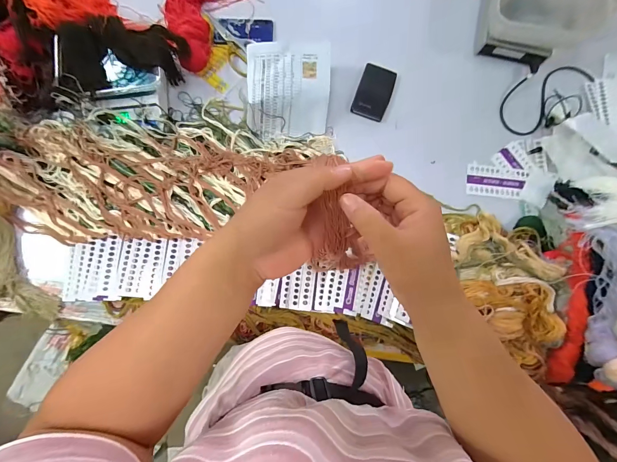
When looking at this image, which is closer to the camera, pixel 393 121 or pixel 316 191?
pixel 316 191

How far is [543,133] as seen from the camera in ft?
2.576

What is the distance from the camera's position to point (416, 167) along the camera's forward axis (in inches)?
31.29

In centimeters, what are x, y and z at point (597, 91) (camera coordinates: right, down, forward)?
(79.4, -38.3, 81.3)

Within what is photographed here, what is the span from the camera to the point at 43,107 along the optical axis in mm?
759

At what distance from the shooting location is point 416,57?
2.676 ft

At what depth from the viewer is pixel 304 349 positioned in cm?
40.6

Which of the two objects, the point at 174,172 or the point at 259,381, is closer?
the point at 259,381

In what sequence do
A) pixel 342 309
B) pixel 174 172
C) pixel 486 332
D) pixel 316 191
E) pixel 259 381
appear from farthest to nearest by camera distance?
pixel 174 172
pixel 342 309
pixel 259 381
pixel 486 332
pixel 316 191

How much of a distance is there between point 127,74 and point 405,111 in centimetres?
70.9

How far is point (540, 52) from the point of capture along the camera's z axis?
785mm

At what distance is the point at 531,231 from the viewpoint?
0.728 meters

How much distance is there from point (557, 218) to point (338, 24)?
0.750 meters

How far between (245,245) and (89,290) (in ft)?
2.168

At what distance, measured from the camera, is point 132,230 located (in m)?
0.699

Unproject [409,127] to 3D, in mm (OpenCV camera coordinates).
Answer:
(273, -279, 795)

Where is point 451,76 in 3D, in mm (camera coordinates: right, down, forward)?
(387, -420, 804)

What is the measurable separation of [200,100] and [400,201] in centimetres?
74.1

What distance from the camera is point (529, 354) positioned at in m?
0.648

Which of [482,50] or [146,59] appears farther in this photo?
[482,50]

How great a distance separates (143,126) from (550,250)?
3.400 feet

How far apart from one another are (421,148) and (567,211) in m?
0.370

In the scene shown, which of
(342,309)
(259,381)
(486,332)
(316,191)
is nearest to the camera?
(316,191)
